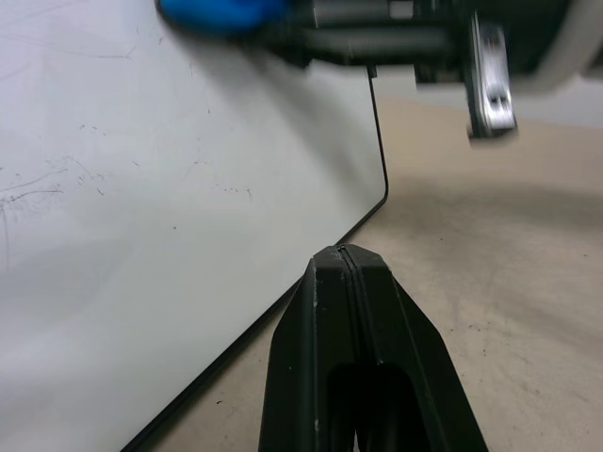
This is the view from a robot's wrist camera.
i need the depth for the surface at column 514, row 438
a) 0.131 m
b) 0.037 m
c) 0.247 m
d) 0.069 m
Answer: a)
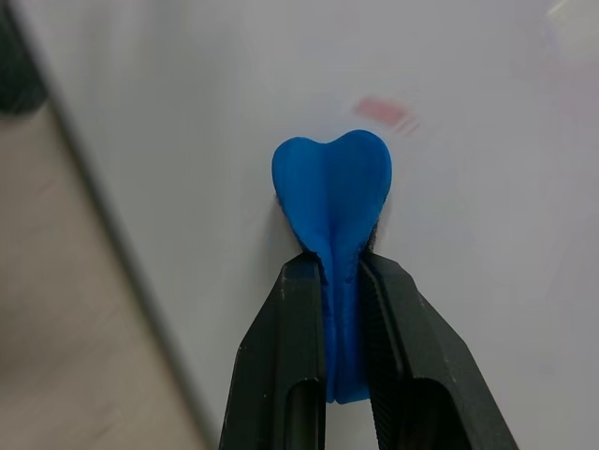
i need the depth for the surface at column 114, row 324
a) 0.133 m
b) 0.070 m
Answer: a)
